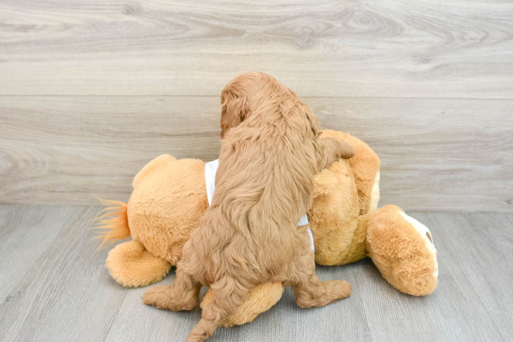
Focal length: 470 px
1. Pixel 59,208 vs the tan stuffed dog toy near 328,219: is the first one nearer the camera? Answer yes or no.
No.
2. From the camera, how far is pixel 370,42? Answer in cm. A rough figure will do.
67
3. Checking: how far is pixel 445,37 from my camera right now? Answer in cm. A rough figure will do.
67
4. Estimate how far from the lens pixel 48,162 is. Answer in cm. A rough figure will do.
76
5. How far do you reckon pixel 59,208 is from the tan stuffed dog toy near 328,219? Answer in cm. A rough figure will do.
47
